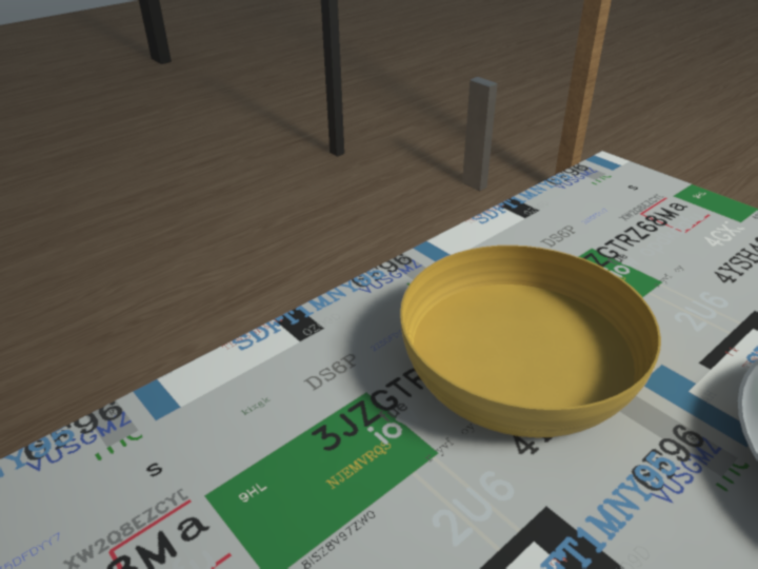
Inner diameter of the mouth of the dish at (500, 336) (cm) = 11.7
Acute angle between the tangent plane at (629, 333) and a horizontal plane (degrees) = 66
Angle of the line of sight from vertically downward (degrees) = 53
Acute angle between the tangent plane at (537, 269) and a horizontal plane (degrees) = 74
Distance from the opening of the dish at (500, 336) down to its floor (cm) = 2.2
